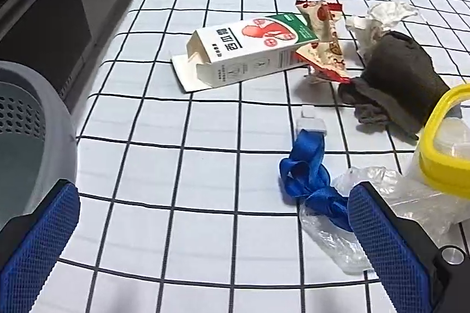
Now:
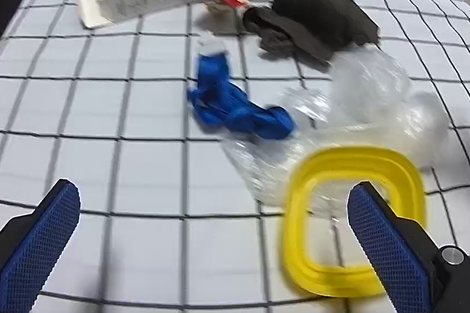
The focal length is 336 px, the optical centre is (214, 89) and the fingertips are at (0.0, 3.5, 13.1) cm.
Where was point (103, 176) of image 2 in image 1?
[216, 250]
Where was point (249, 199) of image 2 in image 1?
[339, 272]
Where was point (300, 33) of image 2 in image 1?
[393, 106]
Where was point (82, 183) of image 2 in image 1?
[194, 255]
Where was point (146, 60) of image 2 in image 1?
[251, 131]
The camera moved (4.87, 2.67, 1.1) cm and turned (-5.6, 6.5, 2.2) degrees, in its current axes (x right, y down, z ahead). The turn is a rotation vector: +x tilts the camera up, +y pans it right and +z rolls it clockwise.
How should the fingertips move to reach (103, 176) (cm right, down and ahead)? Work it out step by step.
Same point in image 1: (216, 250)
Lens distortion: too large to triangulate
Depth ≈ 17.5 cm
Right of the camera ≈ -6.2 cm
Down from the camera ≈ 4.8 cm
From the fingertips = (right, down, depth) − fingertips = (-6.2, 4.8, 17.5) − (0.0, 3.5, 13.1) = (-6.2, 1.3, 4.4) cm
Between the fingers? no
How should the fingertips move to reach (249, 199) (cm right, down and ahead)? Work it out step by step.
Same point in image 1: (339, 272)
Lens distortion: too large to triangulate
Depth ≈ 17.0 cm
Right of the camera ≈ 1.8 cm
Down from the camera ≈ 5.8 cm
From the fingertips = (right, down, depth) − fingertips = (1.8, 5.8, 17.0) − (0.0, 3.5, 13.1) = (1.8, 2.3, 3.9) cm
Between the fingers? no
